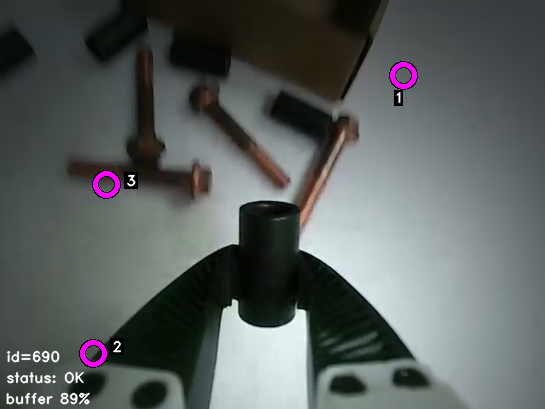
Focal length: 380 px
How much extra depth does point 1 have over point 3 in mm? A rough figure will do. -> 59 millimeters farther.
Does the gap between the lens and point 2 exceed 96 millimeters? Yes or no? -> Yes
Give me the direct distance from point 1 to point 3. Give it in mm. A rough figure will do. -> Straight line: 200 millimeters.
